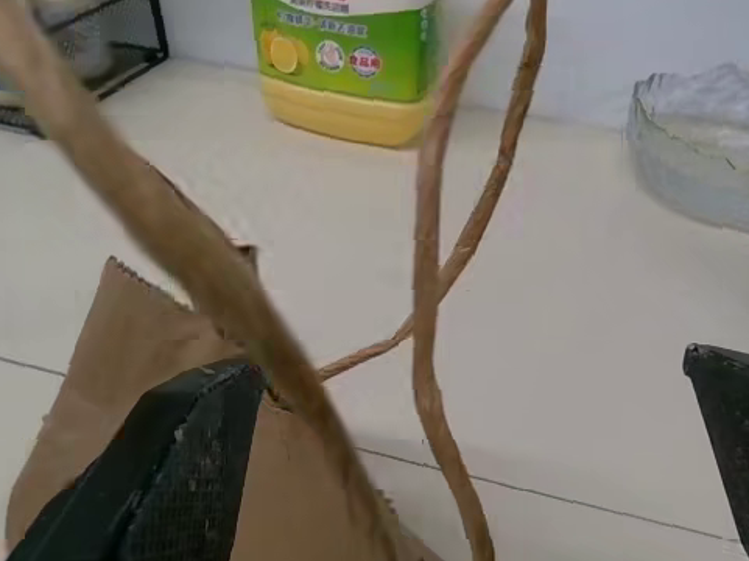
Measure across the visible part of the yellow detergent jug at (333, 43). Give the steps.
Actual span ≈ 13.8 cm
Opposite edges: (257, 43), (438, 43)
Span in the image = 438 - 257 = 181 px
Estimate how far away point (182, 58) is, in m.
0.599
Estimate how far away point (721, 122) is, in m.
0.496
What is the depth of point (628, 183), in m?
0.472
